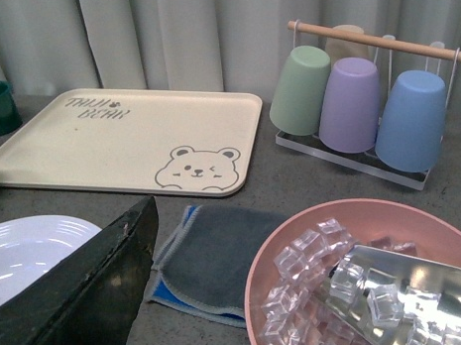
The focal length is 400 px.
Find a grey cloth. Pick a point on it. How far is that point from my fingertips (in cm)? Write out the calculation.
Where the fingertips would meet: at (309, 205), depth ≈ 10.0 cm
Grey cloth: at (204, 260), depth ≈ 41.6 cm
Ahead = object depth − fingertip depth = 41.6 − 10.0 = 31.6 cm
Right of the fingertips ≈ -8.6 cm
Down from the fingertips ≈ 12.9 cm
Straight-line distance = √(ahead² + right² + down²) = √(31.6² + (-8.6)² + 12.9²) = 35.2 cm
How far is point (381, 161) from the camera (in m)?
0.545
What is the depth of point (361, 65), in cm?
48.6
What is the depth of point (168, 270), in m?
0.406
